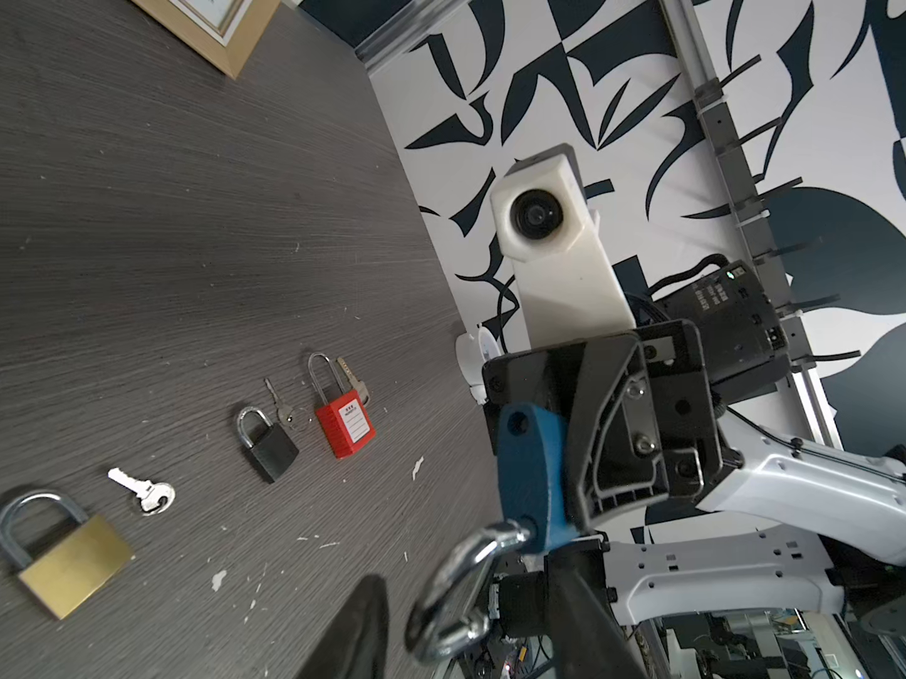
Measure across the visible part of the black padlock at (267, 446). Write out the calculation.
Physical span ≈ 5.2 cm
Edges: (242, 408), (285, 471)
Apparent span = √((285 - 242)² + (471 - 408)²) = 76 px
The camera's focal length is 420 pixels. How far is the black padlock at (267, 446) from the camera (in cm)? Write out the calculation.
Depth = focal length · physical span / apparent span = 420 · 5.2 / 76 = 28.7 cm
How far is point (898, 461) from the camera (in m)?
0.360
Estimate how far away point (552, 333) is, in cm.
20.4
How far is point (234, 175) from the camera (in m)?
0.364
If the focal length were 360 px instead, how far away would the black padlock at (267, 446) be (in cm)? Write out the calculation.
Depth = focal length · physical span / apparent span = 360 · 5.2 / 76 = 24.6 cm
